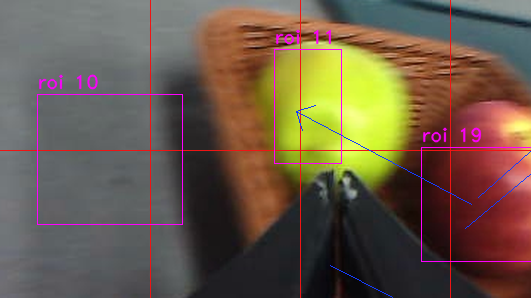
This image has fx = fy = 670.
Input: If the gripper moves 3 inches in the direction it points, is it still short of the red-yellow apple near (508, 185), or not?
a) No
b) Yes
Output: b)
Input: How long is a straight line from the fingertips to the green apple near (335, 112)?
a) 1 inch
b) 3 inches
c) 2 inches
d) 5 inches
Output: d)
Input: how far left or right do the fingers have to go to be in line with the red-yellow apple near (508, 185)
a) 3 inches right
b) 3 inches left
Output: a)
